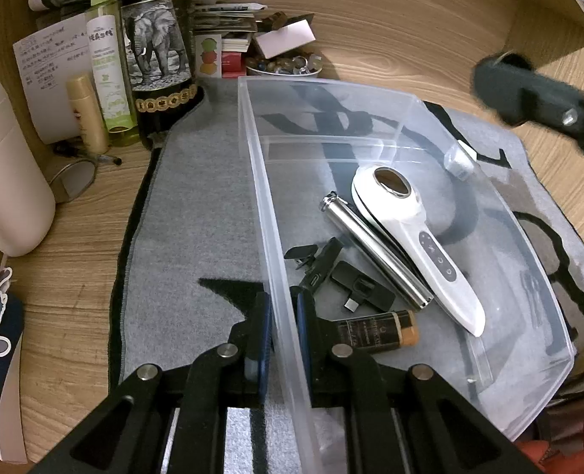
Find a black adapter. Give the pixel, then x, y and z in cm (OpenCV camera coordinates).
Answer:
[364, 287], at (4.5, 3.1, 15.7)

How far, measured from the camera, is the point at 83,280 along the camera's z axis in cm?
15.0

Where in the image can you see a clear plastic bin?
(268, 223)

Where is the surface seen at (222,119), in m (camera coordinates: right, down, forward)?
(-0.072, -0.124, 0.249)

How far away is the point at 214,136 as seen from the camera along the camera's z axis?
23.4 centimetres

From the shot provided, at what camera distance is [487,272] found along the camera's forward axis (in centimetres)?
18.8

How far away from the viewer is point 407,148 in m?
0.234

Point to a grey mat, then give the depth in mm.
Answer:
(195, 214), 185 mm

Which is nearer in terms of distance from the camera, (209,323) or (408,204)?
(209,323)

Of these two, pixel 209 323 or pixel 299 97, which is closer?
pixel 209 323

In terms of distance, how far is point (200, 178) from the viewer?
20.5 cm

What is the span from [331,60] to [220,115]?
0.239m

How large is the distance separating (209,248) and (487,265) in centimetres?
24.0

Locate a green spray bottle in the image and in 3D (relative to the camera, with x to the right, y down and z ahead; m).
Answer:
(108, 66), at (-0.177, -0.166, 0.166)

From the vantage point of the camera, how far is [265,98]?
183mm

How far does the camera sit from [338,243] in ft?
0.549

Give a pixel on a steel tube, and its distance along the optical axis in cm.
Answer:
(375, 249), 16.8 cm

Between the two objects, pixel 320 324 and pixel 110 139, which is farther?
pixel 110 139

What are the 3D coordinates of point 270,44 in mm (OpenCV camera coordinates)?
(-25, -240, 262)

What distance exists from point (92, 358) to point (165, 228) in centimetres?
11.0

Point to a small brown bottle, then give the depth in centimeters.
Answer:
(379, 329), 13.6 centimeters

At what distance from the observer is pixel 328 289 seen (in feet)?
0.529

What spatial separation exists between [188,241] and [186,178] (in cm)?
6.3
